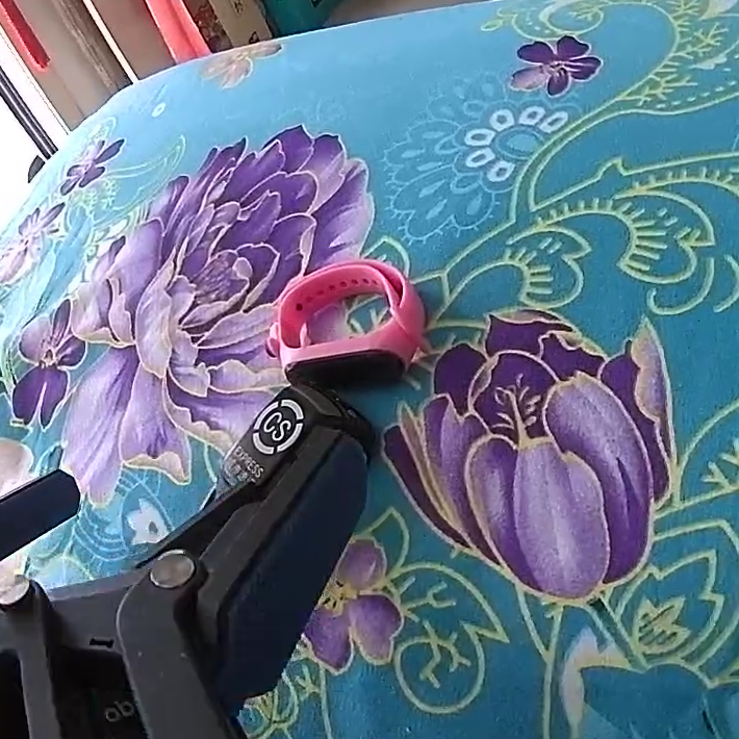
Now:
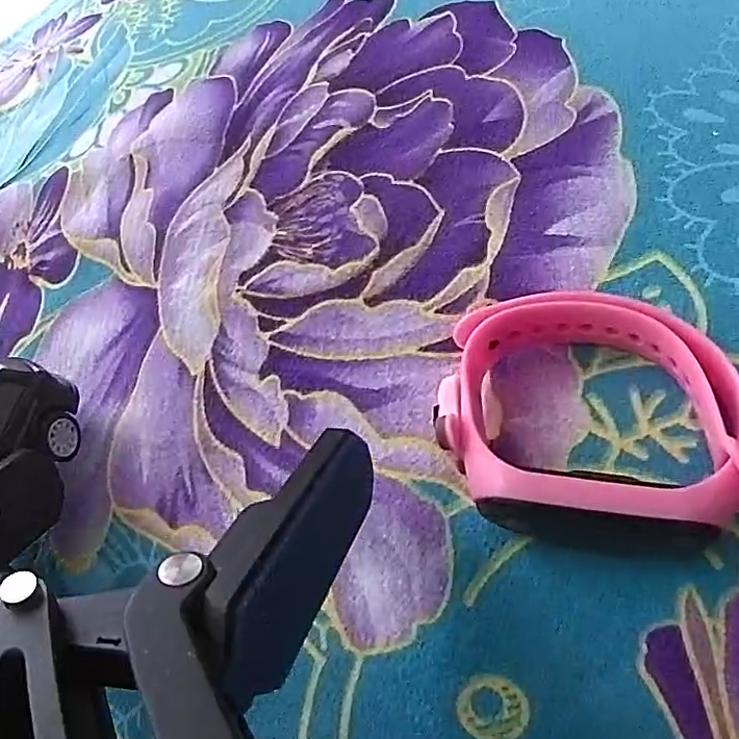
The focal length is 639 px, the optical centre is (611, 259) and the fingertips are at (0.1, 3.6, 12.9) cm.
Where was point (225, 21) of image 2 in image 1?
[148, 185]
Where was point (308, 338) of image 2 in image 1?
[216, 339]
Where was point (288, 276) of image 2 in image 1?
[204, 312]
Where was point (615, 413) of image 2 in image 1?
[363, 325]
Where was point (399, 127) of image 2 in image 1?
[253, 216]
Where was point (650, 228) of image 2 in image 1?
[380, 225]
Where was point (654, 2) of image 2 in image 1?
[391, 91]
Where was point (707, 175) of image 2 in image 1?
[412, 185]
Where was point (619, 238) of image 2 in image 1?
[365, 236]
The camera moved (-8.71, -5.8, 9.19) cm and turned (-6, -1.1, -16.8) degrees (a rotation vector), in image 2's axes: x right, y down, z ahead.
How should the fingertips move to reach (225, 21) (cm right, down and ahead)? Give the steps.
Match in image 1: (148, 185)
Lens distortion: too large to triangulate
Depth ≈ 21.6 cm
Right of the camera ≈ -16.0 cm
Down from the camera ≈ -9.9 cm
Offset = (right, down, depth) − fingertips = (-16.0, -9.9, 21.6) − (0.1, 3.6, 12.9) = (-16.1, -13.5, 8.7) cm
Between the fingers? no
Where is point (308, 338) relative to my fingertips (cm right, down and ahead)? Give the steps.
Match in image 1: (216, 339)
Lens distortion: too large to triangulate
Depth ≈ 14.0 cm
Right of the camera ≈ -7.3 cm
Down from the camera ≈ 1.9 cm
Offset = (right, down, depth) − fingertips = (-7.3, 1.9, 14.0) − (0.1, 3.6, 12.9) = (-7.4, -1.7, 1.1) cm
Between the fingers? no
